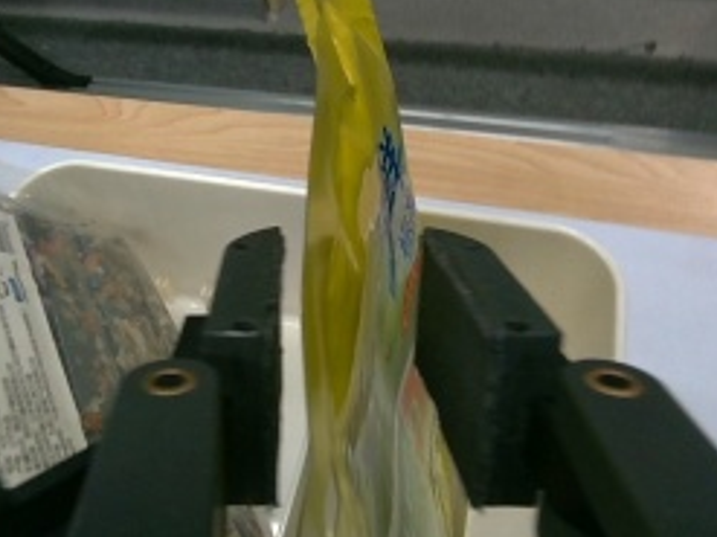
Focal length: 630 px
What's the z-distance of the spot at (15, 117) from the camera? 0.43 meters
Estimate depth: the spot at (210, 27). 1.49 meters
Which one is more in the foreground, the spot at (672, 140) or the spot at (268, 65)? the spot at (672, 140)
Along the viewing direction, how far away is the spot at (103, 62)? 1.44 meters
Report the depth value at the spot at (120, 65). 1.43 meters
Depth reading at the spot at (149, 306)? 0.25 meters
